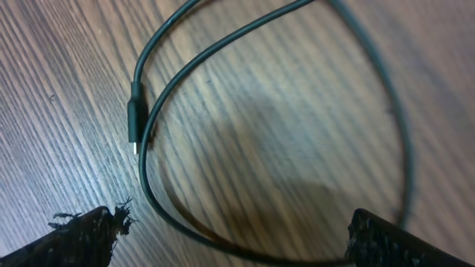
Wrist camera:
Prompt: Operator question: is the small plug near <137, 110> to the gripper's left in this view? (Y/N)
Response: Y.

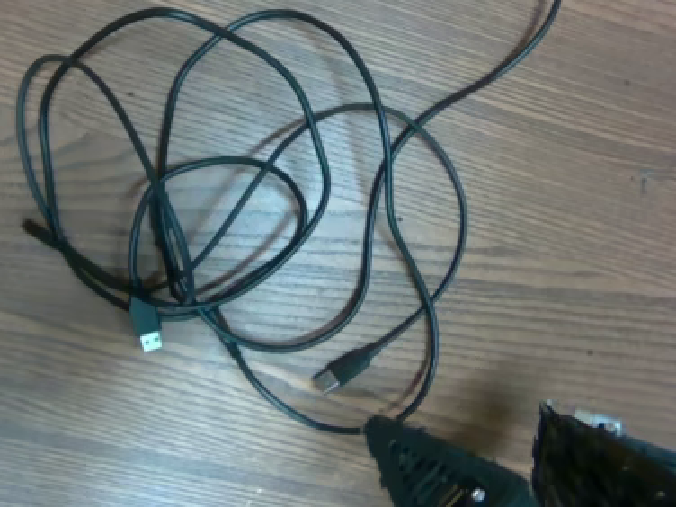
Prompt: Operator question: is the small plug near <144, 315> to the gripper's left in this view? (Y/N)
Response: Y.

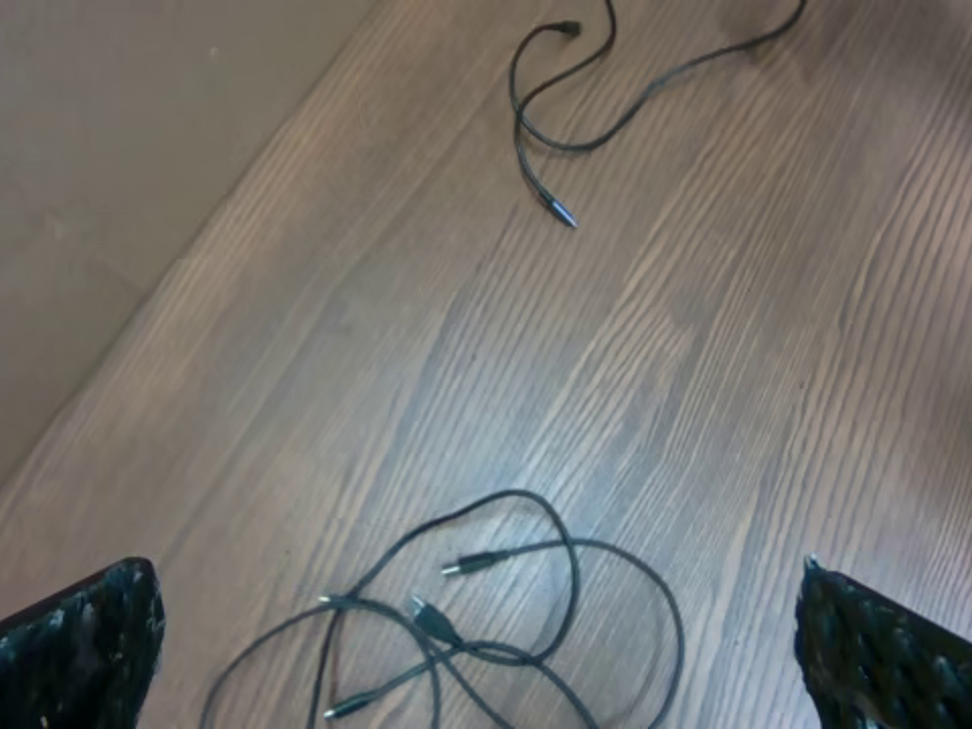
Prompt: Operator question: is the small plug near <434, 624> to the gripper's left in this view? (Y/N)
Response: Y.

